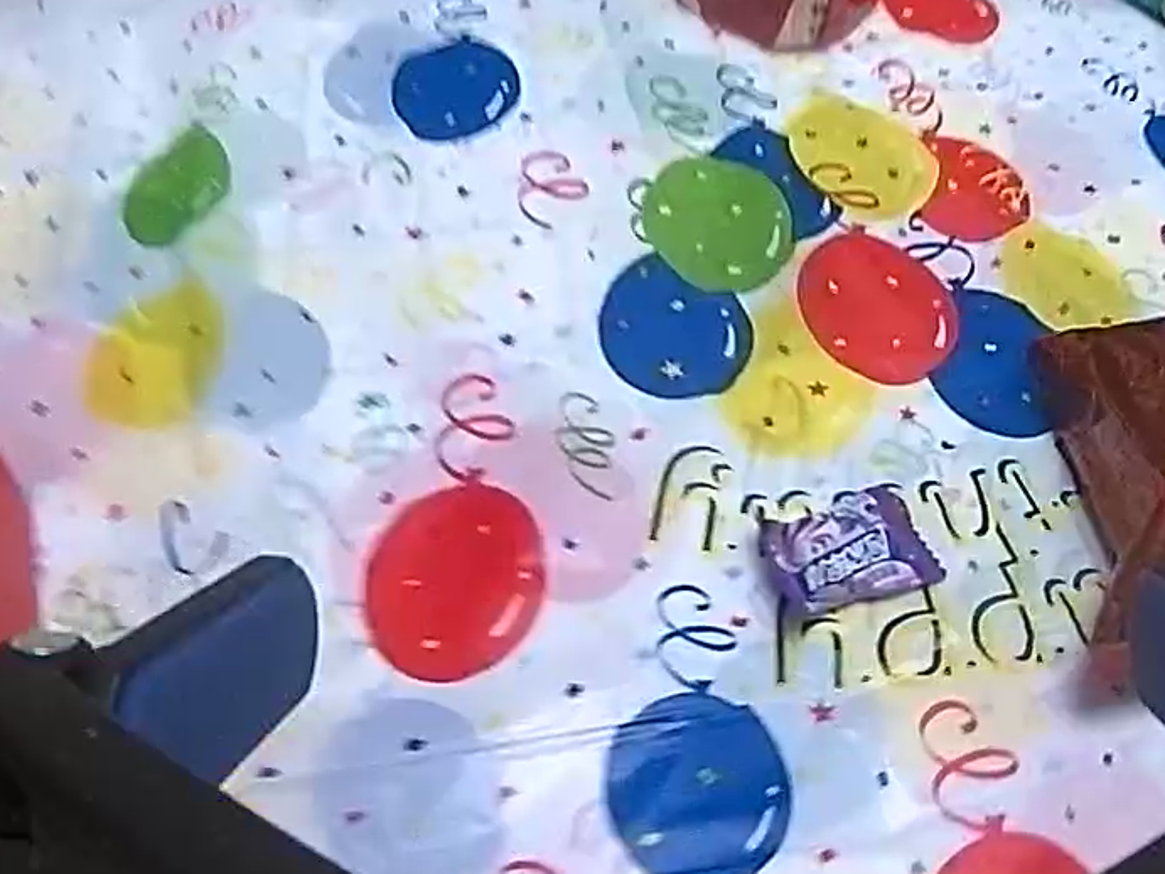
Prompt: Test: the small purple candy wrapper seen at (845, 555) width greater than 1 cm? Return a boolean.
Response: True

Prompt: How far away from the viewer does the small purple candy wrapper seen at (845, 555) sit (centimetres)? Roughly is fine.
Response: Approx. 27 cm.

